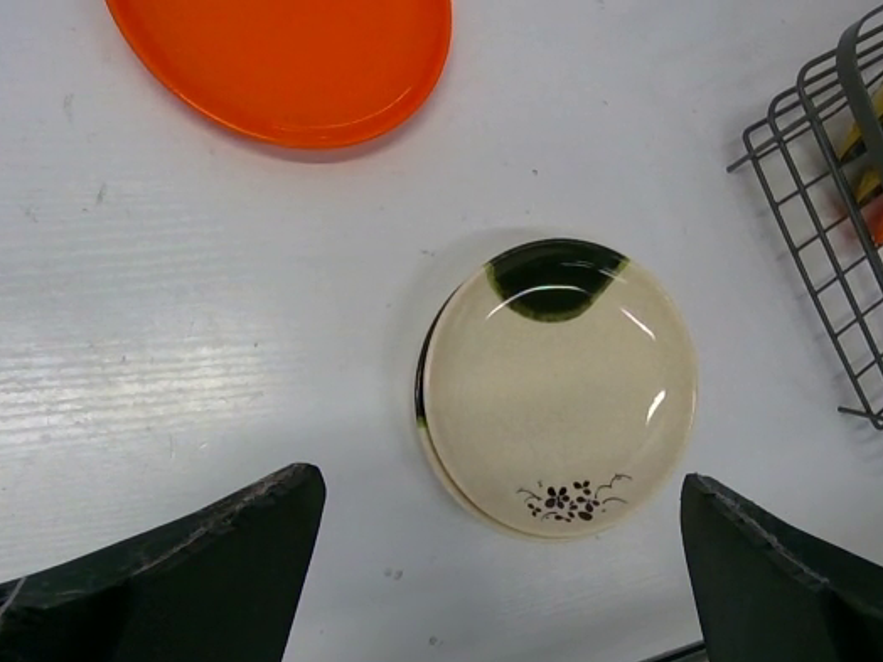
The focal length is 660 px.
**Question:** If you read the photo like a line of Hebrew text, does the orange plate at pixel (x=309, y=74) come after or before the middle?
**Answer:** after

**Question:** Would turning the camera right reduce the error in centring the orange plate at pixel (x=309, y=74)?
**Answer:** no

